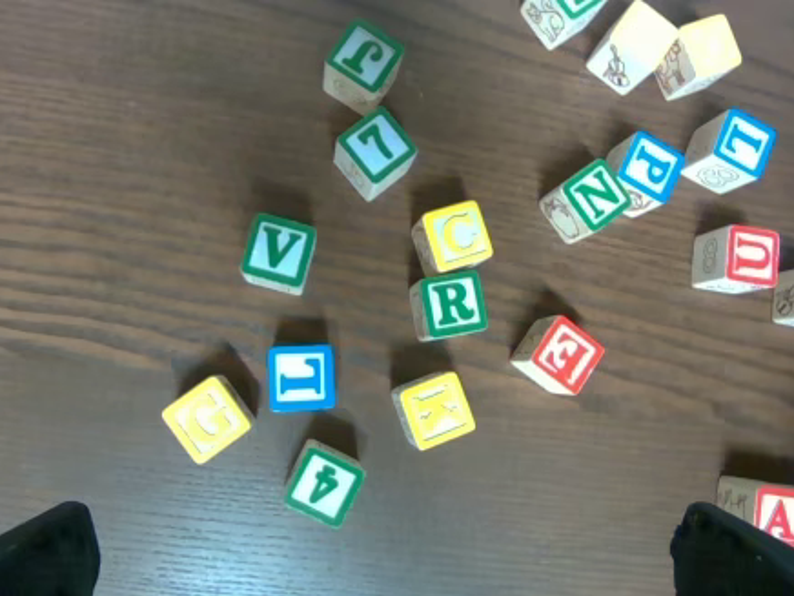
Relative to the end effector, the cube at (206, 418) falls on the left.
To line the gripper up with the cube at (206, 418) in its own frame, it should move 0.079 m to the left and 0.084 m down.
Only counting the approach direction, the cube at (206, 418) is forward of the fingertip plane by 0.154 m.
